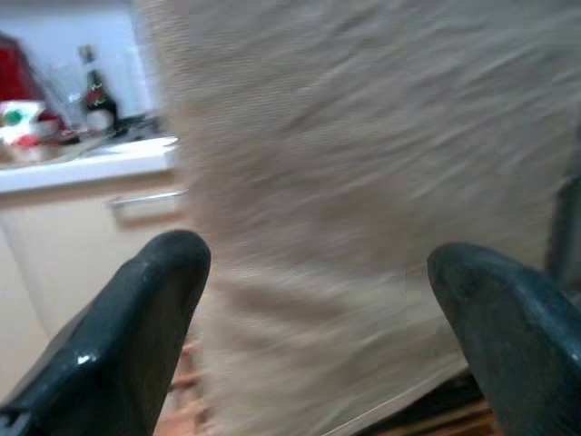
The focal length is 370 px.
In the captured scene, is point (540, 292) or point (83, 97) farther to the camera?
point (83, 97)

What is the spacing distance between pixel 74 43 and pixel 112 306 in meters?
1.06

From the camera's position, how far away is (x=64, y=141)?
78.2 centimetres

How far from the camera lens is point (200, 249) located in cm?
9.7

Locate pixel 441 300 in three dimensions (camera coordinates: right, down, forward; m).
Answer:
(0.040, 0.022, 0.098)

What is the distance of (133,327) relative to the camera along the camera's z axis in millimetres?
63

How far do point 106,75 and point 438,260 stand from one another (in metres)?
1.03

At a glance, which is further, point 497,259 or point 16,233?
point 16,233

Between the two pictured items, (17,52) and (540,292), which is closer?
(540,292)

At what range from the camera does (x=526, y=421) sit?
69 millimetres

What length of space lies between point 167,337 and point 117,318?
0.064 feet

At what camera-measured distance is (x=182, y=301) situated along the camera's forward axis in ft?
0.28

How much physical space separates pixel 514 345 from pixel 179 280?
0.07m

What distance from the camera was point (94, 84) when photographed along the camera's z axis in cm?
90.3

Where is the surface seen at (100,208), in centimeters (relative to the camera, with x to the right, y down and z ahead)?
(-39.1, -2.0, 73.8)

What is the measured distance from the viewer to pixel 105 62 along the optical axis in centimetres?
90.5

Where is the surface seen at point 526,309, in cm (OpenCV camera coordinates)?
(4.1, 1.6, 6.5)

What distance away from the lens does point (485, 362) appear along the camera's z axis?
8.3 cm

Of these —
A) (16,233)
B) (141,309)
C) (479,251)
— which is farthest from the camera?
(16,233)

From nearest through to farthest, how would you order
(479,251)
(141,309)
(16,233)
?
(141,309) < (479,251) < (16,233)

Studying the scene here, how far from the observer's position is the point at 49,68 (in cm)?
88.9

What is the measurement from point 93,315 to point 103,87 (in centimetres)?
102.1

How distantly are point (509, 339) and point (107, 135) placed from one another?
968mm
